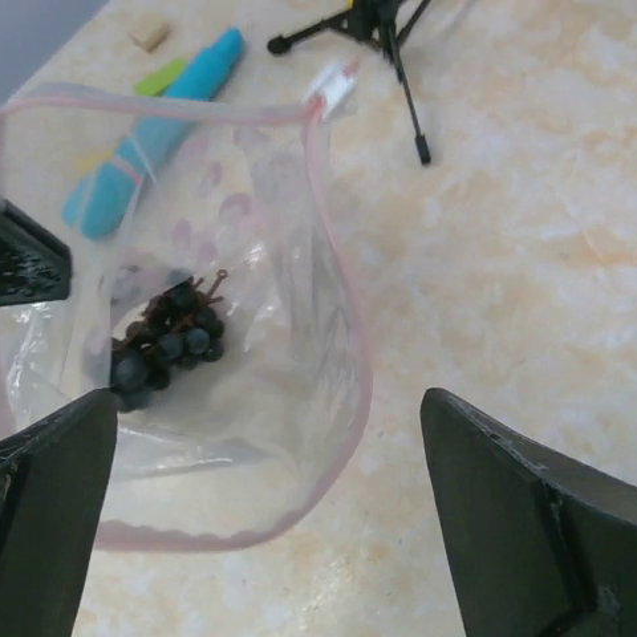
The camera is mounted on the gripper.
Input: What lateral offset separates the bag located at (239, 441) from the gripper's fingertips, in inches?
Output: 1.1 inches left.
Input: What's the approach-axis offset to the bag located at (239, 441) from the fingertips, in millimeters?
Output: About 118 millimeters.
